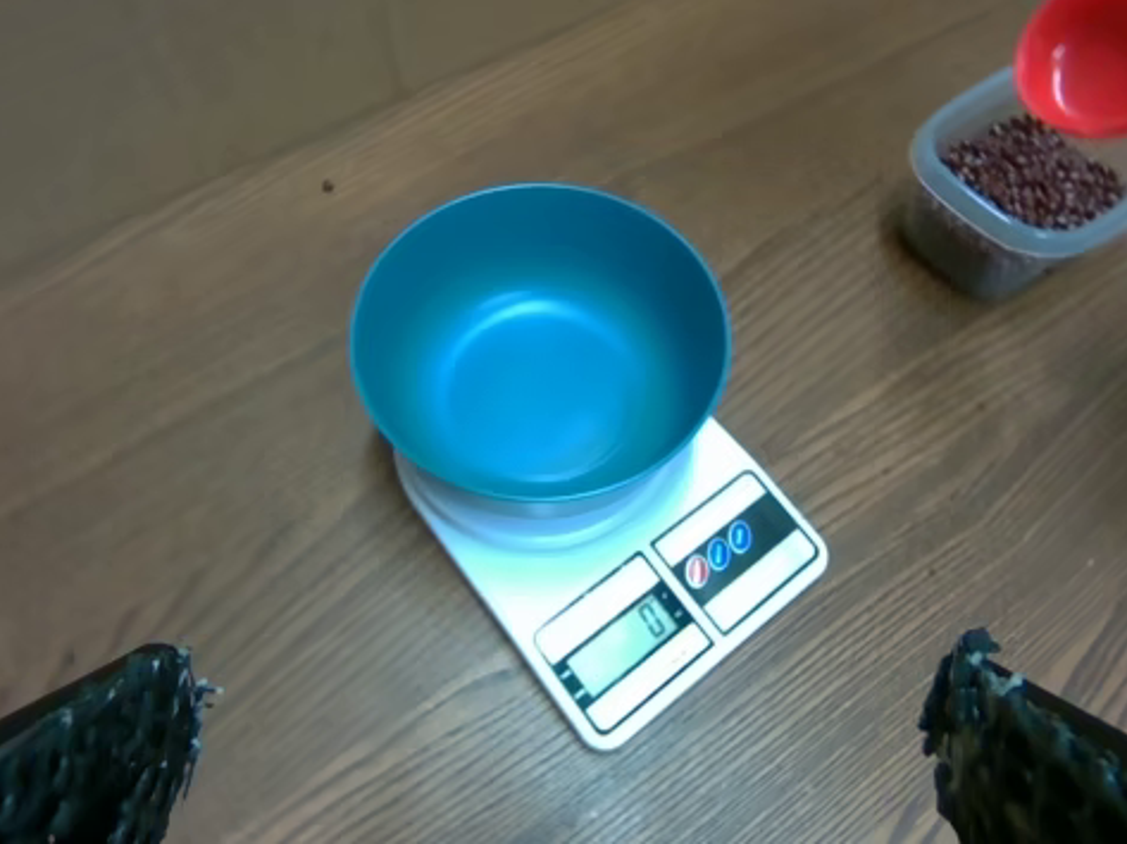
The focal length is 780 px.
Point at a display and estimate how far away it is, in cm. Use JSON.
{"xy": [634, 633], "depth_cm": 36.0}
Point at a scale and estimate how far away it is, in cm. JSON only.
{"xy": [630, 580], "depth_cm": 36.9}
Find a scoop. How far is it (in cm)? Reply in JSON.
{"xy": [1123, 44], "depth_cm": 29.4}
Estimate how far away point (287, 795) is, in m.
0.34
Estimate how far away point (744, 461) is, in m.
0.40
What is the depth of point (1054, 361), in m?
0.46
